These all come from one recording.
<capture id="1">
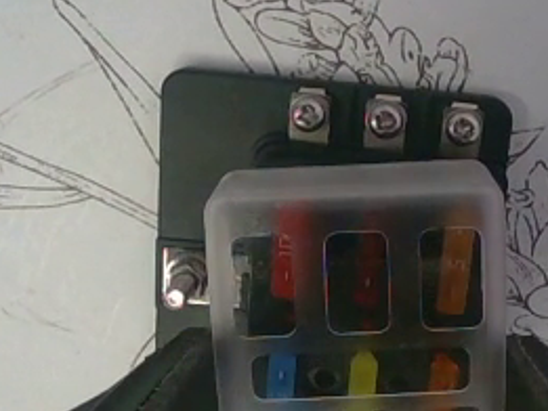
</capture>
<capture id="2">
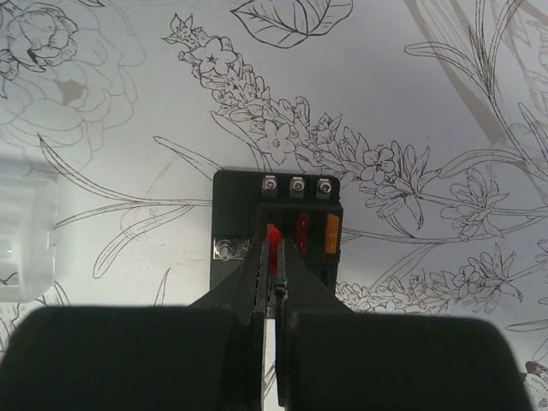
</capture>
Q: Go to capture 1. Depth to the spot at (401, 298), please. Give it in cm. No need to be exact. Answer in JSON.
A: {"value_cm": 14}
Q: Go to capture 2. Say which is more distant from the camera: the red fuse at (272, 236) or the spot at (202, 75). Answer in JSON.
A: {"value": "spot at (202, 75)"}
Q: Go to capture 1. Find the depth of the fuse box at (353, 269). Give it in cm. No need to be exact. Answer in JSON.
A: {"value_cm": 14}
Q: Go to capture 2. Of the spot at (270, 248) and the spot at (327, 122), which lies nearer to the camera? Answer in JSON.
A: {"value": "spot at (270, 248)"}
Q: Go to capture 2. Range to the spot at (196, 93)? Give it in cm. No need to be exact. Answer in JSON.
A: {"value_cm": 17}
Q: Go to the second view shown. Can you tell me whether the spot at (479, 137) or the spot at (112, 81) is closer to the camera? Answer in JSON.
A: {"value": "spot at (112, 81)"}
